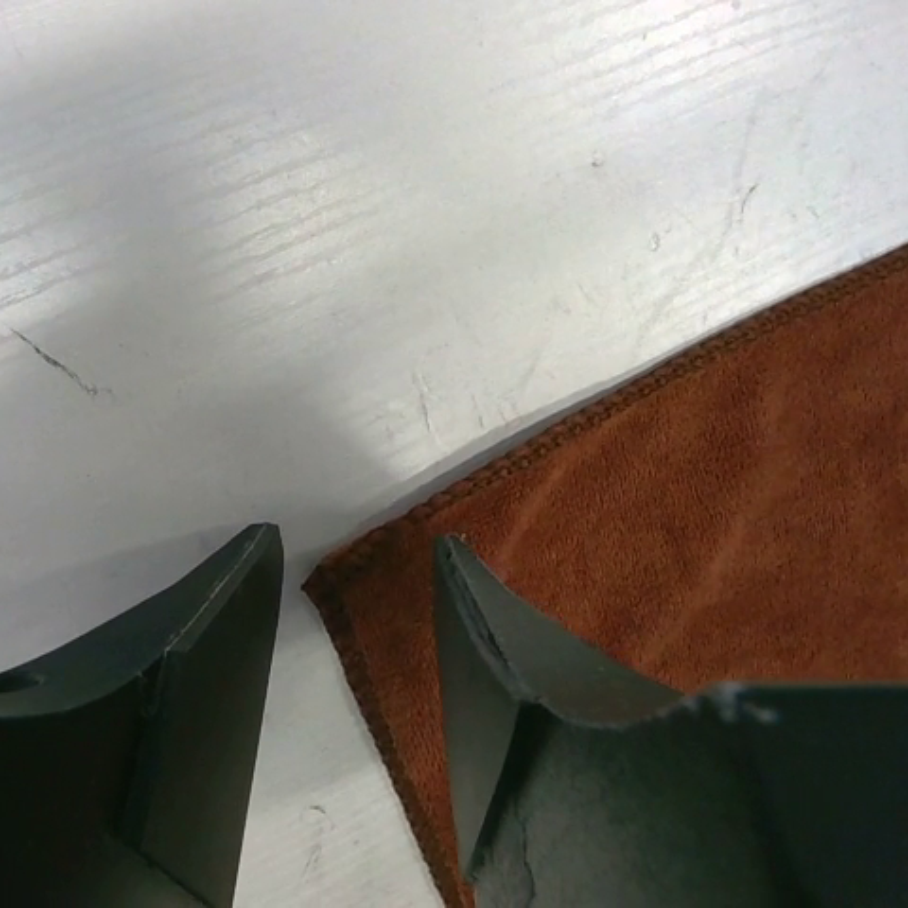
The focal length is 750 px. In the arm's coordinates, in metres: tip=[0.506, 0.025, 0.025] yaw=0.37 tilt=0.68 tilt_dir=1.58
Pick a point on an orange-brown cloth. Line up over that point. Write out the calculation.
Orange-brown cloth: pixel (763, 511)
Going straight down, the gripper lands at: (347, 538)
Gap right in the image ≈ 0.106 m
Gap up in the image ≈ -0.004 m
Image right, in the arm's axes = (cos(yaw), sin(yaw)) = (cos(0.37), sin(0.37)) = (0.932, 0.362)
Image up, in the arm's axes = (-sin(yaw), cos(yaw)) = (-0.362, 0.932)
Move = gap right · image right + gap up · image up = 0.106 · (0.932, 0.362) + (-0.004) · (-0.362, 0.932) = (0.100, 0.035) m
Target = tip + move = (0.506, 0.025) + (0.100, 0.035) = (0.606, 0.060) m
Length of the move = √(0.100² + 0.035²) = 0.106 m
Lined up before the move (within 0.02 m)? 0.106 ≥ 0.02, so no
